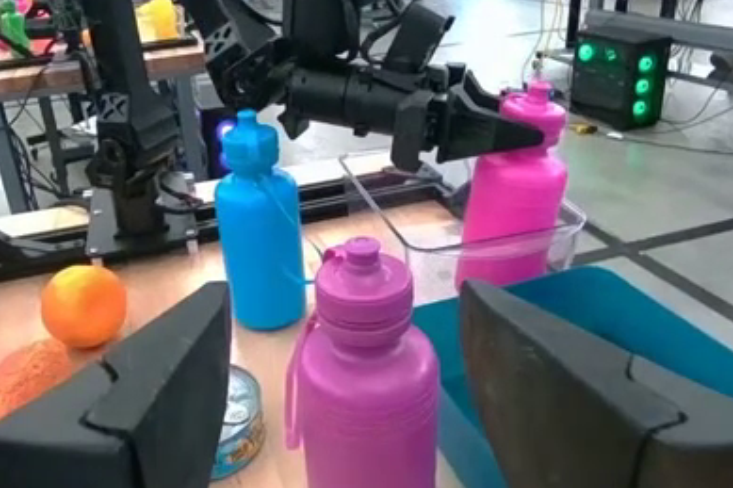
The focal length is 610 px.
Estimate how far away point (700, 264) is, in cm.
209.4
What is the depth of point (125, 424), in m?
0.059
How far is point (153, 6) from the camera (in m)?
1.860
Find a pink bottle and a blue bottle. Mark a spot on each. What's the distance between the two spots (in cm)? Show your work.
Pink bottle: pixel (517, 193), depth: about 48.1 cm
Blue bottle: pixel (257, 189), depth: about 50.5 cm
Offset in the image plane: about 20.6 cm
Depth offset = 50.5 - 48.1 = 2.4 cm
Distance = sqrt(offset in the image plane^2 + depth offset^2) = sqrt(20.6^2 + 2.4^2) = 20.7 cm
